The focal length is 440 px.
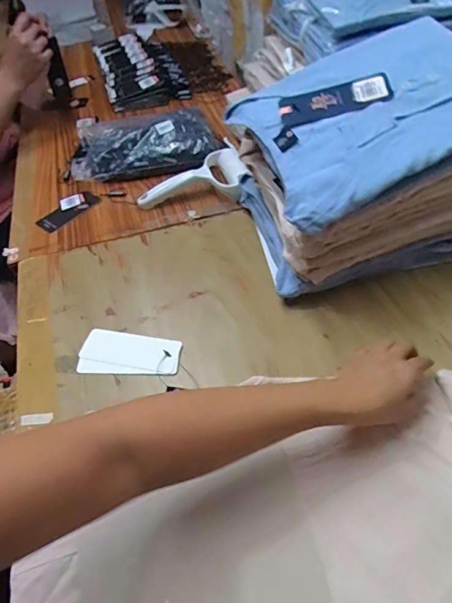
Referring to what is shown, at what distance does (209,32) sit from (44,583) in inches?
52.96

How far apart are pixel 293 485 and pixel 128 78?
98.1 cm

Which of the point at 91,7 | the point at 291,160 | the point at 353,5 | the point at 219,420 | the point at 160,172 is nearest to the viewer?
the point at 219,420

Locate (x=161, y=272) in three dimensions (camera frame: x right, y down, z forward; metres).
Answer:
(-0.089, -0.041, 0.612)

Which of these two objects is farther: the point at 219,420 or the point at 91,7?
the point at 91,7

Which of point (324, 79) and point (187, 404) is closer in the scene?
point (187, 404)

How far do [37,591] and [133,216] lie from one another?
51.8 centimetres

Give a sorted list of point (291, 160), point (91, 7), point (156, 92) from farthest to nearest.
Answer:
1. point (91, 7)
2. point (156, 92)
3. point (291, 160)

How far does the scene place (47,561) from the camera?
384mm

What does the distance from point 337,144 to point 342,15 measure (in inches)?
8.34

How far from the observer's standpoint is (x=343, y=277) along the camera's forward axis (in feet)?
1.836

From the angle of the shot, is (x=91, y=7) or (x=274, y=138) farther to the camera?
(x=91, y=7)

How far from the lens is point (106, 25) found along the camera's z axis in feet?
4.278

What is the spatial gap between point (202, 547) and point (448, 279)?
44.5cm

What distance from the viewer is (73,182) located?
783 millimetres

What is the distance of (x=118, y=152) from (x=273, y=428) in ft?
2.034

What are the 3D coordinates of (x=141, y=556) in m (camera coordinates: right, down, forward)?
(-0.074, 0.223, 0.383)

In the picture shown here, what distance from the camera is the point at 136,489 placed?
317mm

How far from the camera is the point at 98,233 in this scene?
2.259 feet

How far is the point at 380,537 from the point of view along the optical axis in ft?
1.261

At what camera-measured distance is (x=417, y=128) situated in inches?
17.56

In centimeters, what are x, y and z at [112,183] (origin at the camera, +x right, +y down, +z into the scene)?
(-20.5, -21.2, 79.0)

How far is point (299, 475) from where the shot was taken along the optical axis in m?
0.419
